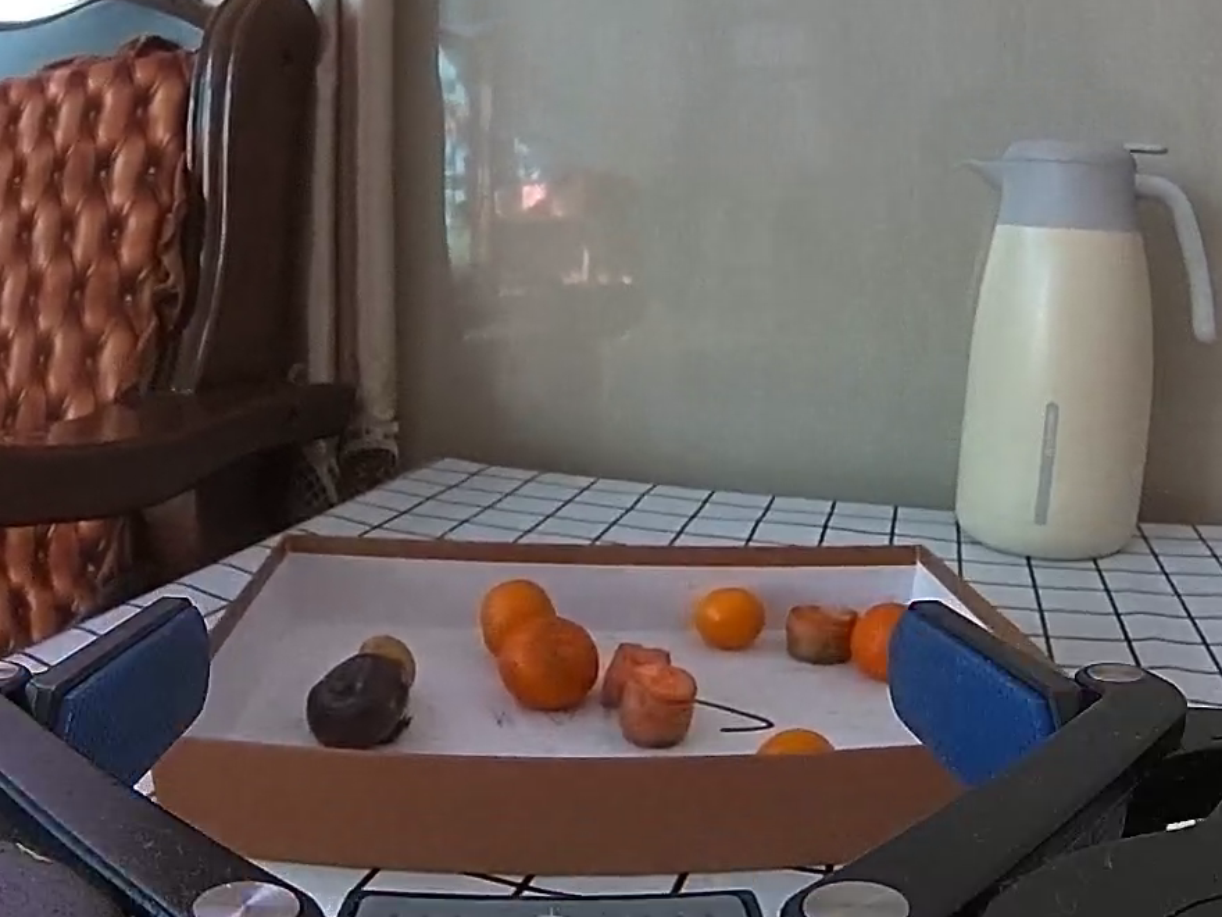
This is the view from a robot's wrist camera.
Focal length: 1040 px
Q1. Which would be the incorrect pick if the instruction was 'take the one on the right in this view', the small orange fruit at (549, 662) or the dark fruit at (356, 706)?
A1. the dark fruit

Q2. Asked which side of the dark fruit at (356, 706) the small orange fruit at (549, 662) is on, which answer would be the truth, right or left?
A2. right

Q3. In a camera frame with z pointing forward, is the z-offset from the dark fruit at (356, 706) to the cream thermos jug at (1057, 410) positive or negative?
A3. positive

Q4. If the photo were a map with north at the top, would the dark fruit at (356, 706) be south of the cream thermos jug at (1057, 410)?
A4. yes

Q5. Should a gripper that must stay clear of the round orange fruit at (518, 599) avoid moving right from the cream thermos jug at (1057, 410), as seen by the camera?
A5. no

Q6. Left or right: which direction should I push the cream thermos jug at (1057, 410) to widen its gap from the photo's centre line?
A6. right

